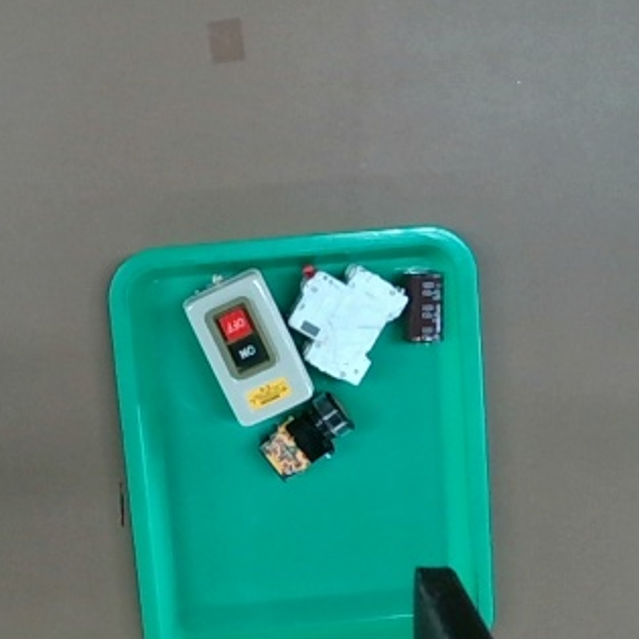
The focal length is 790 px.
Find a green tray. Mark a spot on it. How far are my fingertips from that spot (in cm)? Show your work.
Where the fingertips would meet: at (186, 586), depth ~ 16.4 cm
Green tray: at (272, 579), depth ~ 61.0 cm
Ahead = object depth - fingertip depth = 61.0 - 16.4 = 44.6 cm
Right of the fingertips ~ 3.9 cm
Down from the fingertips ~ 16.3 cm
Straight-line distance = sqrt(ahead**2 + right**2 + down**2) = sqrt(44.6**2 + 3.9**2 + 16.3**2) = 47.6 cm
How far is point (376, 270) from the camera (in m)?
0.575
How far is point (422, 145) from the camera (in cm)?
57.5
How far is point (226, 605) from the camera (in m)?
0.612
